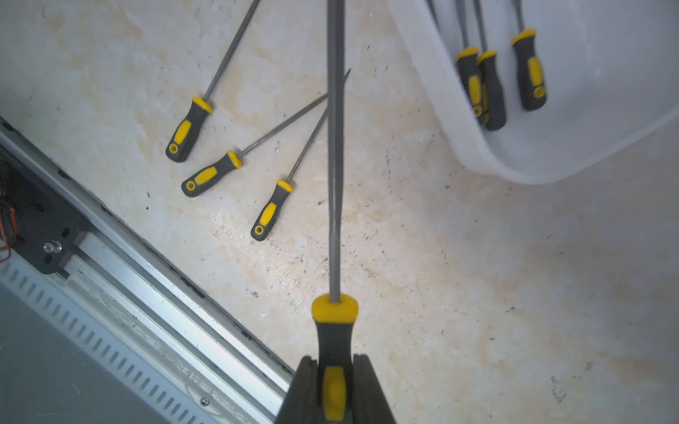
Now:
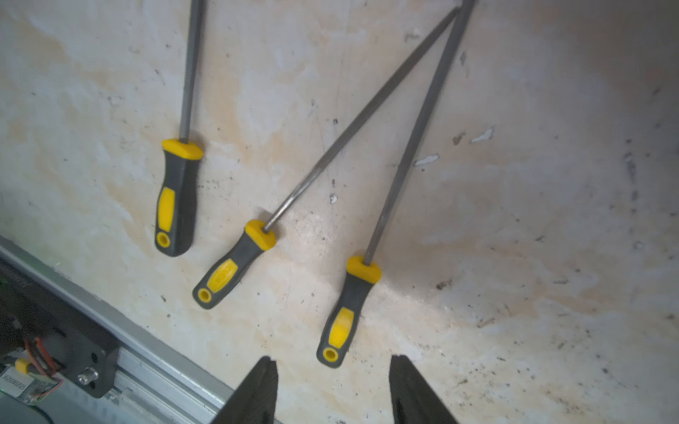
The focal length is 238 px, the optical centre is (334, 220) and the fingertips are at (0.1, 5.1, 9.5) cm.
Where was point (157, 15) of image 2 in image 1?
[208, 42]
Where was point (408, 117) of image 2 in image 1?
[314, 123]
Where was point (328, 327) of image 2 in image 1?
[261, 213]
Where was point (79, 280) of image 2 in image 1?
[74, 172]
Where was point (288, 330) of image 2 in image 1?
[234, 224]
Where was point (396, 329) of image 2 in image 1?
[296, 226]
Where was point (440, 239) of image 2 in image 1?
[323, 179]
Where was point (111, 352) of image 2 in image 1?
[79, 233]
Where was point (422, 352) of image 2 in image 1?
[307, 240]
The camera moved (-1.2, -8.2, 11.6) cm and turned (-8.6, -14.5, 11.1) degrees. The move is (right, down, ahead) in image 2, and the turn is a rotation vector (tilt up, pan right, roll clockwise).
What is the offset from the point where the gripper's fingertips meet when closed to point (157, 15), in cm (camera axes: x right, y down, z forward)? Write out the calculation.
Same point in image 1: (208, 42)
Lens distortion: small
Corrected for the turn = (208, 42) rotated by (8.6, 14.5, -11.1) degrees = (233, 29)
Disparity in x = 233 - 157 = 76 px
Pixels from centre = 233 - 334 = -101 px
Depth = (focal length * move right - pixels from centre * move ahead) / disparity = (238 * (-1.2) - (-101) * 11.6) / 76 = (-285.6 - (-1171.6)) / 76 = 886 / 76 = 11.7 cm
Right of the camera ≈ -8.8 cm
Down from the camera ≈ -9.5 cm
Offset = (right, down, depth) - fingertips = (-8.8, -9.5, 11.7) - (0.1, 5.1, 9.5) = (-8.9, -14.6, 2.2) cm
Would the fingertips close on that exact spot? no
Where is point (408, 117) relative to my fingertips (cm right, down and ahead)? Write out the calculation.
Same point in image 1: (314, 123)
Lens distortion: small
Corrected for the turn = (314, 123) rotated by (8.6, 14.5, -11.1) degrees = (352, 79)
Disparity in x = 352 - 408 = -56 px
Pixels from centre = 352 - 334 = 18 px
Depth = (focal length * move right - pixels from centre * move ahead) / disparity = (238 * (-1.2) - 18 * 11.6) / (-56) = (-285.6 - 208.8) / (-56) = -494.4 / (-56) = 8.8 cm
Right of the camera ≈ 2.7 cm
Down from the camera ≈ -3.6 cm
Offset = (right, down, depth) - fingertips = (2.7, -3.6, 8.8) - (0.1, 5.1, 9.5) = (2.6, -8.7, -0.7) cm
Would the fingertips close on that exact spot? no
